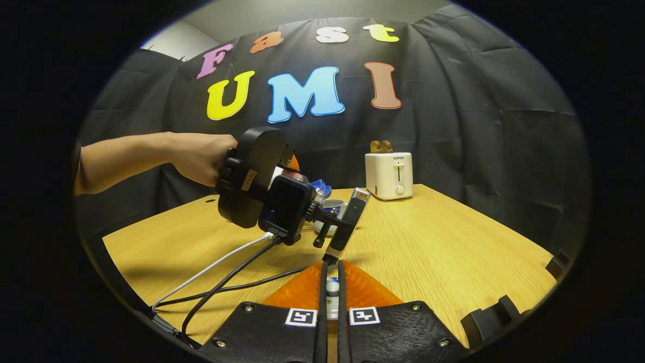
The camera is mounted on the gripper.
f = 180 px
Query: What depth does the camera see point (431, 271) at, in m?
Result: Close to 0.173 m.
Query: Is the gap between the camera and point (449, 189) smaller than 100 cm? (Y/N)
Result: Y
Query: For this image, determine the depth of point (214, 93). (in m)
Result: 0.699 m or so.
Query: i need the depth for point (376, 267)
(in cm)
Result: Somewhere near 21.4 cm.
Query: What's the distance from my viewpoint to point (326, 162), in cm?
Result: Maybe 73.8 cm.
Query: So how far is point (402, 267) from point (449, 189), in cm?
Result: They're about 62.8 cm apart.
